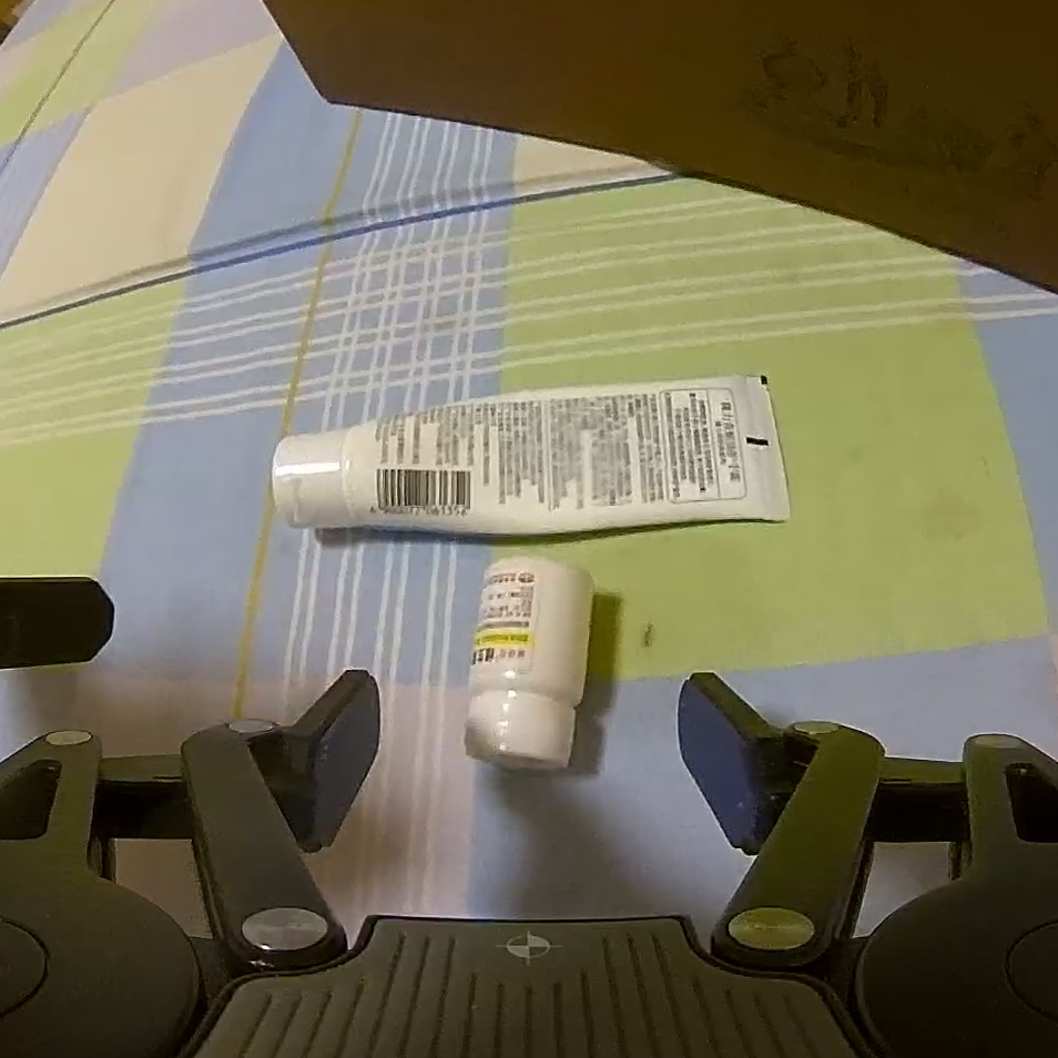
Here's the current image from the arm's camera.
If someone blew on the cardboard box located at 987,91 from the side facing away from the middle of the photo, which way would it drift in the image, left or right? left
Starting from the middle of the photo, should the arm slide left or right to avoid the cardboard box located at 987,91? left
